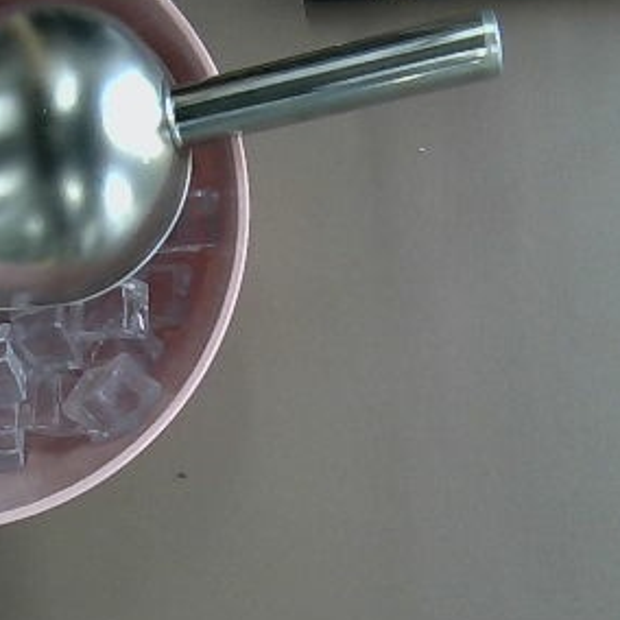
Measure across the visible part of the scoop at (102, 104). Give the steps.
Real span: about 7.5 cm
Endpoints: (56, 5), (163, 237)
Apparent span = sqrt((163 - 56)^2 + (237 - 5)^2) = 255 px
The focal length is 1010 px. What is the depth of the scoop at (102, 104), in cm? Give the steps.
Depth = focal length * real span / apparent span = 1010 * 7.5 / 255 = 29.7 cm
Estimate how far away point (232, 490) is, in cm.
40.8
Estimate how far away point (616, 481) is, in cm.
41.3
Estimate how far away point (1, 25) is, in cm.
30.2
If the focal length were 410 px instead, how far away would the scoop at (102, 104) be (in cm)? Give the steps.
Depth = focal length * real span / apparent span = 410 * 7.5 / 255 = 12.1 cm
